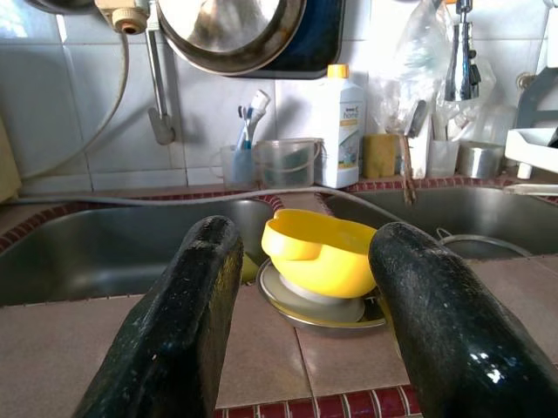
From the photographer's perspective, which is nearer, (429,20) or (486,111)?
(429,20)

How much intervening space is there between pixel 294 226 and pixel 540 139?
2.217 feet

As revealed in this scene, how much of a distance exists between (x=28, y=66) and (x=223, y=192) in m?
0.40

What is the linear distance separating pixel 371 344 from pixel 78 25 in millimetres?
685

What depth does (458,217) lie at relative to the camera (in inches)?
28.94

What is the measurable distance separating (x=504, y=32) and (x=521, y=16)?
0.05 metres

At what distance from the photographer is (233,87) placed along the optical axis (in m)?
0.68

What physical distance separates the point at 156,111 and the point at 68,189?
256 millimetres

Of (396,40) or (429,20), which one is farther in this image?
(396,40)

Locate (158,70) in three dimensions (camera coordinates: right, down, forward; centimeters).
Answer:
(-21.9, -24.4, 62.1)

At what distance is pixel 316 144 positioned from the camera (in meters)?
0.64

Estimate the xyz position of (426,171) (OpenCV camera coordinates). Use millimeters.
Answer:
(304, -74, 729)

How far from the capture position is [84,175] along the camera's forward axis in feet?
2.24

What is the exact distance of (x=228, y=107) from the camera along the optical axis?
686 mm

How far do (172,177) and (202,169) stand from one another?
0.06 m

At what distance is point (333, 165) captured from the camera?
654 mm

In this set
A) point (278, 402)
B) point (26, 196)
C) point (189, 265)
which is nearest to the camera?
point (189, 265)

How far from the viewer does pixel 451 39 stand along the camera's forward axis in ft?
1.89

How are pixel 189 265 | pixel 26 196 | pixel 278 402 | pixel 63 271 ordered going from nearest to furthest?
pixel 189 265
pixel 278 402
pixel 63 271
pixel 26 196

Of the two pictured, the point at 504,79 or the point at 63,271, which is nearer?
the point at 63,271

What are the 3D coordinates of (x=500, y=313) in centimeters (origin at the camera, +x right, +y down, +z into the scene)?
(3.8, 1.9, 6.1)

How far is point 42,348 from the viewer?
27.8cm

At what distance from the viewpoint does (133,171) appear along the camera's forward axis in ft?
2.29
